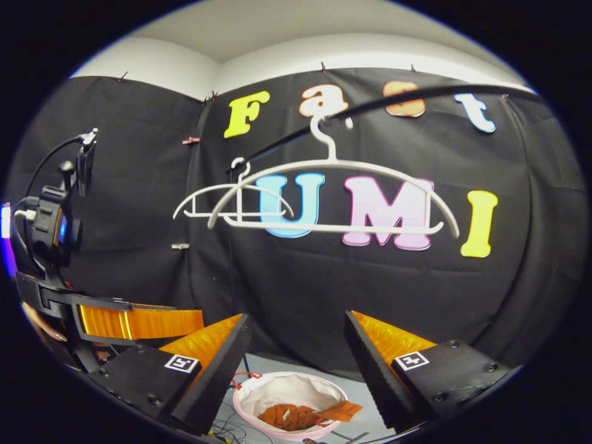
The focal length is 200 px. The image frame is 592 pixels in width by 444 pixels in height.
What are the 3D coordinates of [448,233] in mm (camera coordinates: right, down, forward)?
(583, 45, 583)

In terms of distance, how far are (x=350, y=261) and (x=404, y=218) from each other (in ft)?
0.912

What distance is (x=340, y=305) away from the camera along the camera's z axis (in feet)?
2.400

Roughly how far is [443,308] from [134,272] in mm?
1495

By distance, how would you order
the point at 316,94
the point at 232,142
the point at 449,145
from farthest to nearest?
the point at 232,142 → the point at 316,94 → the point at 449,145

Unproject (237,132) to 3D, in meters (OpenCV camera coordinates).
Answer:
(-0.314, -0.550, 0.928)

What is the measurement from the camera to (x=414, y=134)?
628 mm

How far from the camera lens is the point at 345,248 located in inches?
28.45

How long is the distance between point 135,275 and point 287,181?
96.6cm

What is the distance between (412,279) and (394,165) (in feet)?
1.667

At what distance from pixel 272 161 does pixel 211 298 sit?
95.5cm

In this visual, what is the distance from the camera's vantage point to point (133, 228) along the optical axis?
749mm

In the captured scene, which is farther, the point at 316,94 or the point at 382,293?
the point at 316,94

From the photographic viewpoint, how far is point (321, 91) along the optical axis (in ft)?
2.500

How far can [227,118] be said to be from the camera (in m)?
0.951

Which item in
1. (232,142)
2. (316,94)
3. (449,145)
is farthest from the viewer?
(232,142)

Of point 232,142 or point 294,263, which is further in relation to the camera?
point 232,142

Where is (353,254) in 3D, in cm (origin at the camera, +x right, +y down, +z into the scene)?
(21.7, 13.9, 71.1)

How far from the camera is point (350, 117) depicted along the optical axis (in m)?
0.215

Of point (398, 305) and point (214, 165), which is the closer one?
point (398, 305)

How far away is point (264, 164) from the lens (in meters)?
0.894

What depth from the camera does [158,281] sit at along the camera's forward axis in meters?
0.858

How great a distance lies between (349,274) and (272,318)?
47.0 centimetres
